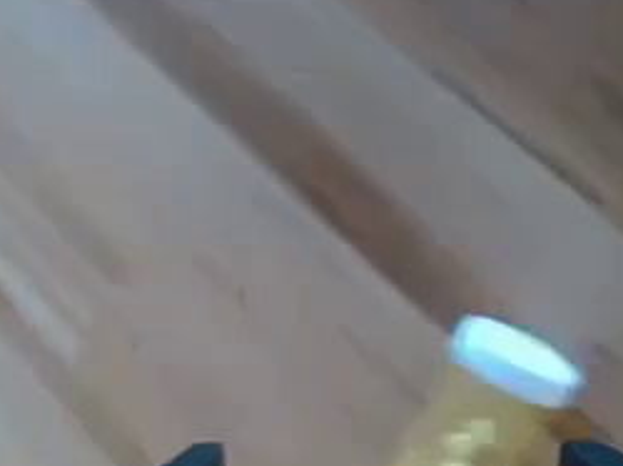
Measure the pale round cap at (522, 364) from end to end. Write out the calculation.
Physical span ≈ 2.9 cm
Edges: (455, 331), (577, 392)
Span in pixels = sqrt((577 - 455)^2 + (392 - 331)^2) = 136 px
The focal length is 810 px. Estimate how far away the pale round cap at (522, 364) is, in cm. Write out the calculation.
Distance from the camera = focal length * physical span / span in pixels = 810 * 2.9 / 136 = 17.3 cm
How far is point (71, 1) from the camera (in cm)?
23.2
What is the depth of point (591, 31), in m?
0.173
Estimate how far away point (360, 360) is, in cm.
20.2
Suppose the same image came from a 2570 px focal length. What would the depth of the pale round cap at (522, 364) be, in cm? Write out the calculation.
Distance from the camera = focal length * physical span / span in pixels = 2570 * 2.9 / 136 = 54.8 cm
